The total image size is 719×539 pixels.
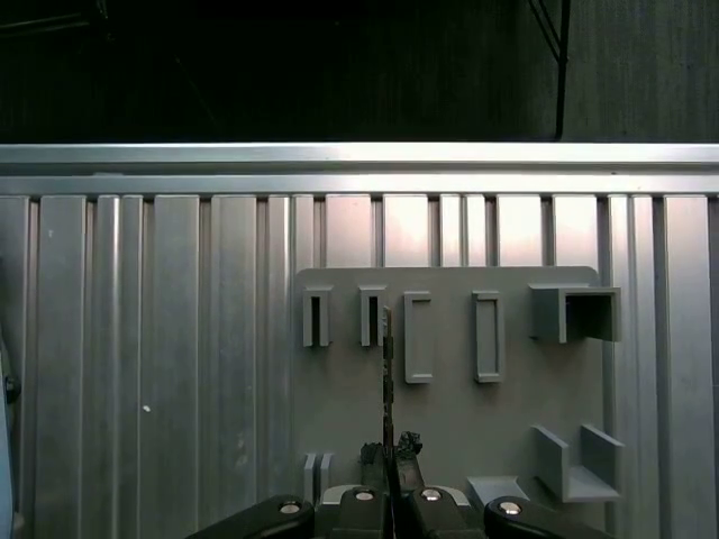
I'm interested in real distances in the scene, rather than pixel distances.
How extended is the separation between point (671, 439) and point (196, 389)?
0.328m

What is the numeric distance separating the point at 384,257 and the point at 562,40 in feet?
3.248

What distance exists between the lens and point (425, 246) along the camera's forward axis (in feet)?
1.008

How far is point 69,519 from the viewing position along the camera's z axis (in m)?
0.301

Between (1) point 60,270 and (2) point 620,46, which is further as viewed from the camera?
(2) point 620,46

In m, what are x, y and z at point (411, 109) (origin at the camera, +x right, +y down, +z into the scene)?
(0.138, -0.424, 1.134)

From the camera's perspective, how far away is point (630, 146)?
1.018 feet

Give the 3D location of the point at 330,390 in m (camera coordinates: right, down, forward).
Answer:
(-0.018, 0.077, 0.299)

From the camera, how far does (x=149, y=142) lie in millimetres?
1129

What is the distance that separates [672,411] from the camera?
304 mm

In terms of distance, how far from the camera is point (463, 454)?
298 mm

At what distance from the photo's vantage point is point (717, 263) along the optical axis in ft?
1.023

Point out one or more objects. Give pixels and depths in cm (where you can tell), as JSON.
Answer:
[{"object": "ram", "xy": [388, 364]}, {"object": "grey fixture plate", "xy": [449, 416], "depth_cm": 29.8}]

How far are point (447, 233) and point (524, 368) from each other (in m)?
0.106

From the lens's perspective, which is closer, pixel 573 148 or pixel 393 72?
pixel 573 148

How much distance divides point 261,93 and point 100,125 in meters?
0.417

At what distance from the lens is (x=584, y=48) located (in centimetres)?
116.0
